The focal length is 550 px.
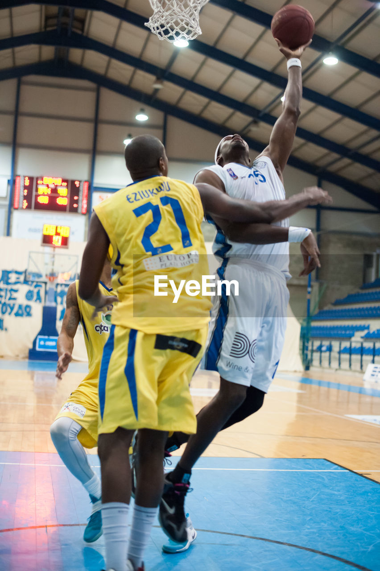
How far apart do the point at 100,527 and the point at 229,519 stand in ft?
2.23

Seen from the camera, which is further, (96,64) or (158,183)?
(96,64)

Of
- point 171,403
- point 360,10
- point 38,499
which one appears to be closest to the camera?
point 171,403

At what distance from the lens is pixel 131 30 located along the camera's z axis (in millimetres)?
16531

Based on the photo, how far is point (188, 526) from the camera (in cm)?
237

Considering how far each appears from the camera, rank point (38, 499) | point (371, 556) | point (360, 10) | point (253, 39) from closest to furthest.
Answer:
point (371, 556)
point (38, 499)
point (360, 10)
point (253, 39)

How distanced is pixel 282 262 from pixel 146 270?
3.37ft

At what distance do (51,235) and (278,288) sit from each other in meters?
11.1

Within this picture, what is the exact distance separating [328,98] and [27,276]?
9.67 metres

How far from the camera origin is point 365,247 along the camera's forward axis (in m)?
19.8

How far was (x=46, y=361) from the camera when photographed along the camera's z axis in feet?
45.3

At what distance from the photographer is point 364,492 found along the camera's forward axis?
3309 mm

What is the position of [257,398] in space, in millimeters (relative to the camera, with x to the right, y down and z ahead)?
(328, 549, 2676)

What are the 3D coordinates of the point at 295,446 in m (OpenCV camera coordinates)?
(0.94, 1.43, 4.87)

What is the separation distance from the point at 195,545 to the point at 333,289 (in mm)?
19658

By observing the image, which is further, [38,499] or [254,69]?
[254,69]

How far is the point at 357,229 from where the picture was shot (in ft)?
58.4

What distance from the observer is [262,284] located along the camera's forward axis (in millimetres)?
2559

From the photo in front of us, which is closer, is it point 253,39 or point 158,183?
point 158,183

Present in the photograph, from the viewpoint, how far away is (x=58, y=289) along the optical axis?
14578 mm

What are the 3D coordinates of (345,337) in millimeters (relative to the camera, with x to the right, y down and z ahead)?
(4666, 1560, 16531)

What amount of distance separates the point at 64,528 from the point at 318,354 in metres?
16.3

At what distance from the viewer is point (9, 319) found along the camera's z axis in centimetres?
1430
